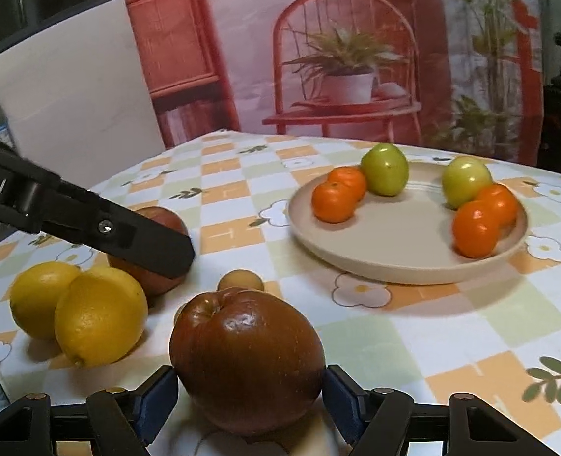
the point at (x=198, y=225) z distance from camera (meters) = 0.352
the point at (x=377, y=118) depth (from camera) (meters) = 0.991
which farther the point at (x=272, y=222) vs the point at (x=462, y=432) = point at (x=272, y=222)
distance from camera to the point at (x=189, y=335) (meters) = 0.121
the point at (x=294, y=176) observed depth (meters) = 0.437
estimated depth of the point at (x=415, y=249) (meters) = 0.254
